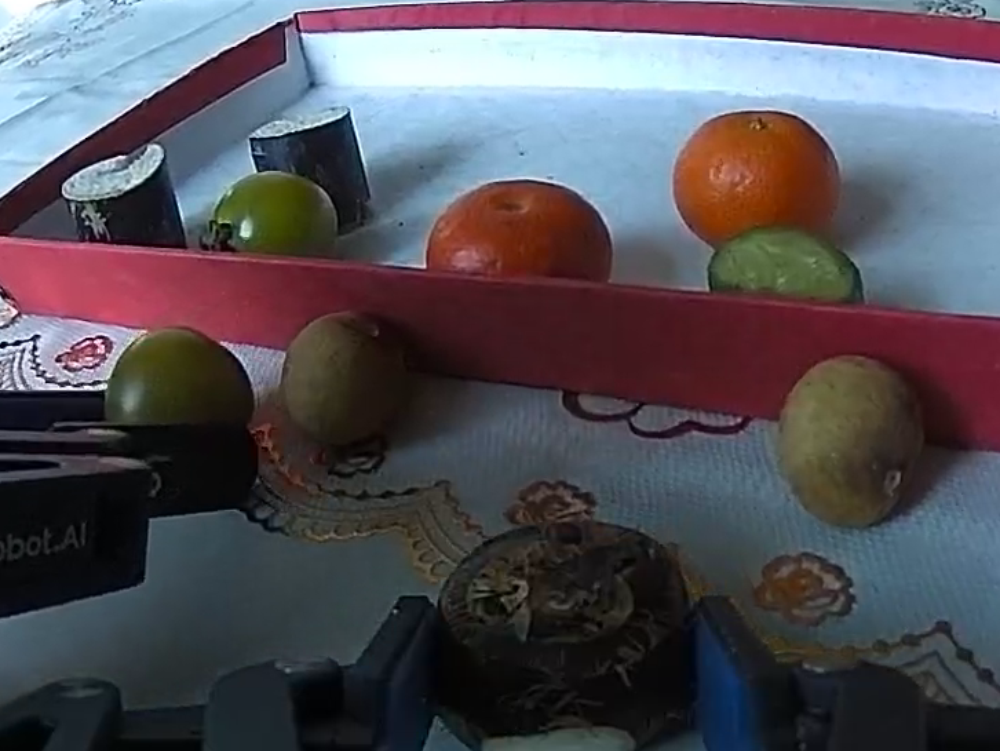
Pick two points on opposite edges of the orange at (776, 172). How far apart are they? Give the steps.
Actual span ~ 4.2 cm
Opposite edges: (673, 183), (837, 167)
Span in pixels = sqrt((837 - 673)**2 + (183 - 167)**2) = 165 px
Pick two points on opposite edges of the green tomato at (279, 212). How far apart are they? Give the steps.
Actual span ~ 3.4 cm
Opposite edges: (214, 209), (335, 216)
Span in pixels = sqrt((335 - 214)**2 + (216 - 209)**2) = 121 px
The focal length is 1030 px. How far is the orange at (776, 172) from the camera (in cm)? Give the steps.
Distance = focal length * actual span / span in pixels = 1030 * 4.2 / 165 = 26.2 cm
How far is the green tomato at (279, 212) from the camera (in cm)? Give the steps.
Distance = focal length * actual span / span in pixels = 1030 * 3.4 / 121 = 28.9 cm
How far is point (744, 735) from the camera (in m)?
0.10
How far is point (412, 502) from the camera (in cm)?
20.8
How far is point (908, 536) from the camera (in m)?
0.18
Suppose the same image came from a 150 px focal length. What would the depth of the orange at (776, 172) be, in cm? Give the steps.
Distance = focal length * actual span / span in pixels = 150 * 4.2 / 165 = 3.8 cm
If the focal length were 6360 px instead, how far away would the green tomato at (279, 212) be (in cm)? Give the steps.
Distance = focal length * actual span / span in pixels = 6360 * 3.4 / 121 = 178.7 cm
